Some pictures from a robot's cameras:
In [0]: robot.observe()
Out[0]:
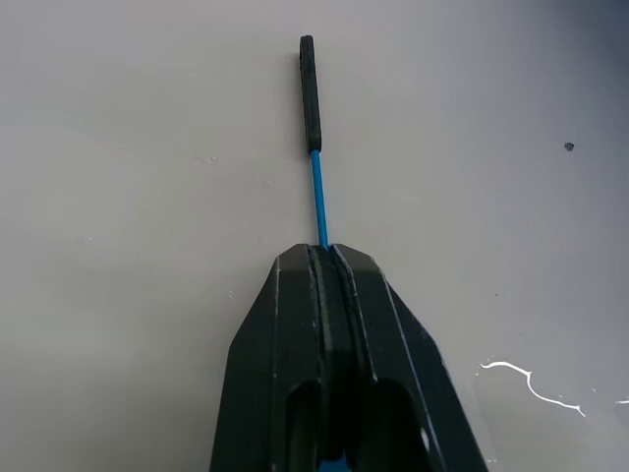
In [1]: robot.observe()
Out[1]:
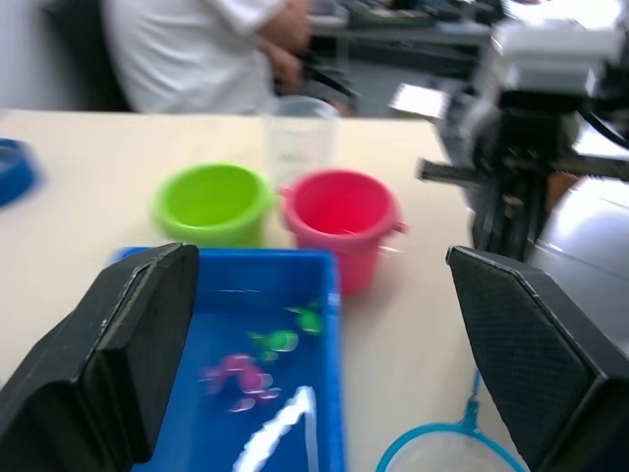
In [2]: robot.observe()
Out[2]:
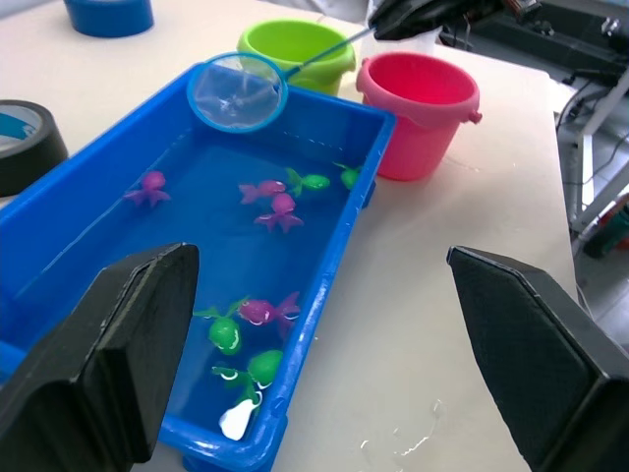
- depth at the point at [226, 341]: 24 centimeters
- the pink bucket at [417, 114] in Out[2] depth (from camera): 34 centimeters
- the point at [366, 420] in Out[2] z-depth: 25 centimeters
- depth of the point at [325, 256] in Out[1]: 34 centimeters
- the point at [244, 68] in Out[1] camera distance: 91 centimeters
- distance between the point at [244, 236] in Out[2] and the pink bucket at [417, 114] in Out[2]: 18 centimeters
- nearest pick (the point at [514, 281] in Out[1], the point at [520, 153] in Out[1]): the point at [514, 281] in Out[1]
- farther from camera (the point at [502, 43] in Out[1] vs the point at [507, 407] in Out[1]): the point at [502, 43] in Out[1]
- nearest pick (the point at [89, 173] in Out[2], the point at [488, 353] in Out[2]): the point at [488, 353] in Out[2]
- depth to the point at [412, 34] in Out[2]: 33 centimeters
